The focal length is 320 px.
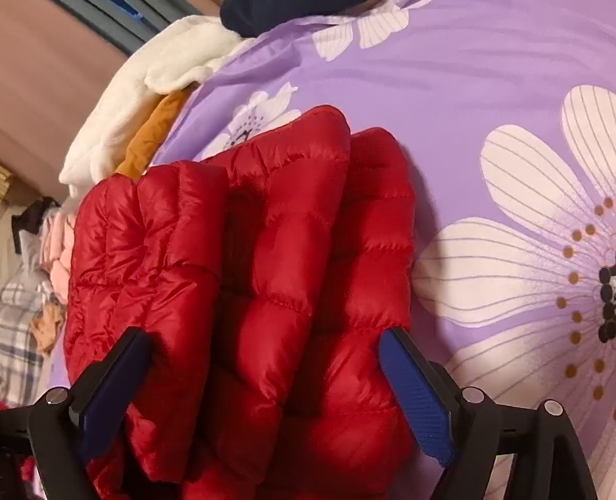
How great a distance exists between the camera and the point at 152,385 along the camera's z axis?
96 millimetres

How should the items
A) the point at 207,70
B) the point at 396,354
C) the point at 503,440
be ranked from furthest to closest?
the point at 207,70 > the point at 396,354 > the point at 503,440

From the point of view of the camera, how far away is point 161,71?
515mm

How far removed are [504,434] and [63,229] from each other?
3.251 ft

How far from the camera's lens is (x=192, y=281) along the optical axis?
117 millimetres

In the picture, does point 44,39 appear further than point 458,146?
Yes

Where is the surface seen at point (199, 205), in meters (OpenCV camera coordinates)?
(-0.047, -0.019, 0.133)

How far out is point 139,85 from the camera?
525 mm

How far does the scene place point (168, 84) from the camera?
513 mm

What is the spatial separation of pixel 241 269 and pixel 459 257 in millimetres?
112

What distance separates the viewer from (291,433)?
0.114m

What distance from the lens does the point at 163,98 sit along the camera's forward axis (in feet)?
1.689

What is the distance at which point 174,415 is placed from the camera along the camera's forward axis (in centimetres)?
9.6

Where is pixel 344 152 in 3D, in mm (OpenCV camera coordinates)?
(18, -46, 146)

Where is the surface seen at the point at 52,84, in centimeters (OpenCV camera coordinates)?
(-112.3, -75.8, 94.1)

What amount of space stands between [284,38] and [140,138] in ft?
1.122

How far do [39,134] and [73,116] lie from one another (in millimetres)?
240

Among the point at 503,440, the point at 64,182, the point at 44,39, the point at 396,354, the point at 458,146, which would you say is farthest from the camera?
the point at 44,39

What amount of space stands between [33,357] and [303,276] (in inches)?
44.71

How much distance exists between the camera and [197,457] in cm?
10.1

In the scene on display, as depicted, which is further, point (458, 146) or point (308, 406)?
point (458, 146)

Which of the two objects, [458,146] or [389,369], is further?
[458,146]

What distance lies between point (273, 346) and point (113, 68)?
4.719 ft
